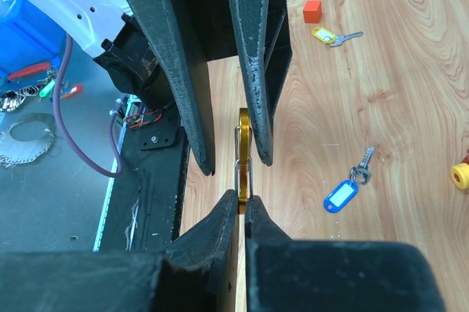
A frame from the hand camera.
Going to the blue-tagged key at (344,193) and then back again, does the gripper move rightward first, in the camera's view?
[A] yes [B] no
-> A
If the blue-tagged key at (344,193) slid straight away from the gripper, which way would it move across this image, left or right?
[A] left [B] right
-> B
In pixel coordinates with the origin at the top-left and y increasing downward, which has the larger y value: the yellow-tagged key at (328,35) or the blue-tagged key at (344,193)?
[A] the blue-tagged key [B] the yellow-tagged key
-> A
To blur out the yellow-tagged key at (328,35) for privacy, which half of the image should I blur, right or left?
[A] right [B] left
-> A
